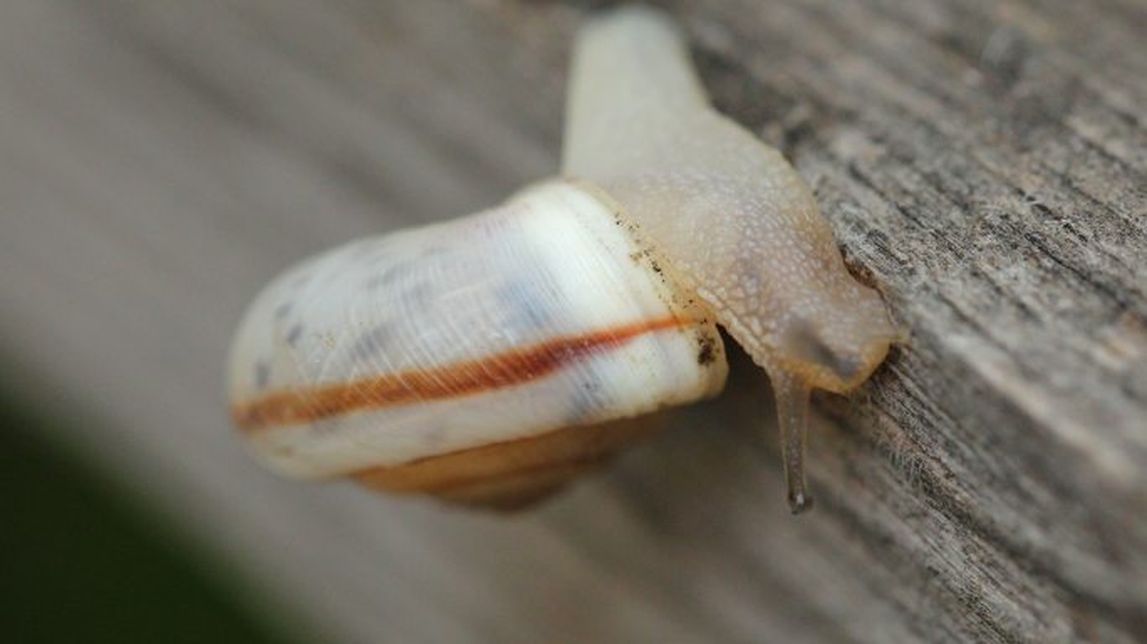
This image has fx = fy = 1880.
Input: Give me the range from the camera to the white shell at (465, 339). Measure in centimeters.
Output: 6.4cm
